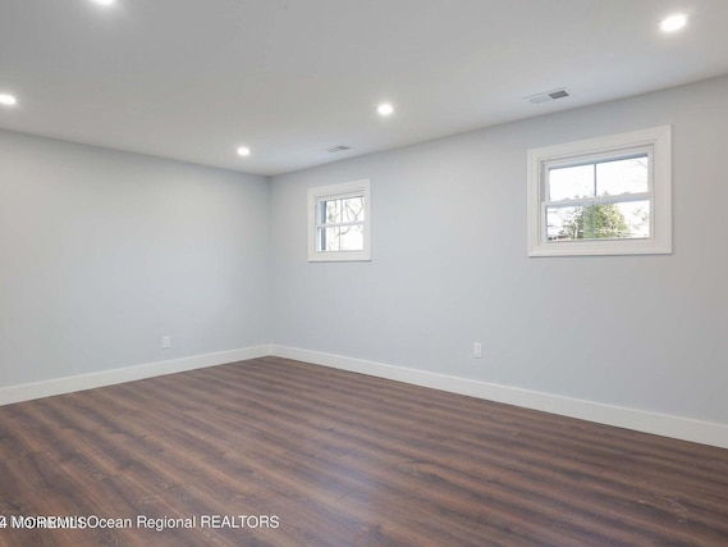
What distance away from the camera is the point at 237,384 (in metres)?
4.65

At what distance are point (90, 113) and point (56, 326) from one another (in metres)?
2.11

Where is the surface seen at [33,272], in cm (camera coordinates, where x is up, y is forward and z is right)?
(1, 422, -314)

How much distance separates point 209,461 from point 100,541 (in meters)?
0.83

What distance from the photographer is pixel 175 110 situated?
3594 millimetres

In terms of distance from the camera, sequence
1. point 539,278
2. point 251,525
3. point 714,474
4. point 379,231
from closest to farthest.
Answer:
point 251,525
point 714,474
point 539,278
point 379,231

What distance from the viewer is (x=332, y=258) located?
216 inches

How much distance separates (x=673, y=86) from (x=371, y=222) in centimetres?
295

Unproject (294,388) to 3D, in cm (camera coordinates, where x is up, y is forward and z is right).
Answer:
(-117, 448, -70)

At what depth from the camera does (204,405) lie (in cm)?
393

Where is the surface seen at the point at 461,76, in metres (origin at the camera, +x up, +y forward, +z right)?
(1.33, 2.97, 0.66)

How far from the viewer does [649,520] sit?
2.09 metres

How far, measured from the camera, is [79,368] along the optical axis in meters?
4.51

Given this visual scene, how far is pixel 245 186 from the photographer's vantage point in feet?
19.7

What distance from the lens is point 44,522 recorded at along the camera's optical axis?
213 centimetres

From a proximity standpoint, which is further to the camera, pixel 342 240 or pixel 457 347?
pixel 342 240

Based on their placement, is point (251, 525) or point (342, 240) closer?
point (251, 525)

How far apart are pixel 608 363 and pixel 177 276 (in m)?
4.60

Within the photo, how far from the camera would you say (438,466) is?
8.76 ft

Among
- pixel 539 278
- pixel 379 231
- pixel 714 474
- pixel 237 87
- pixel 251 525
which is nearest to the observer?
pixel 251 525

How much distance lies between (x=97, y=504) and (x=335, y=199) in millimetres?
4021

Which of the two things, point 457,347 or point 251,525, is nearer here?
point 251,525

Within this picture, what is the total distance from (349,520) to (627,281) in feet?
8.65
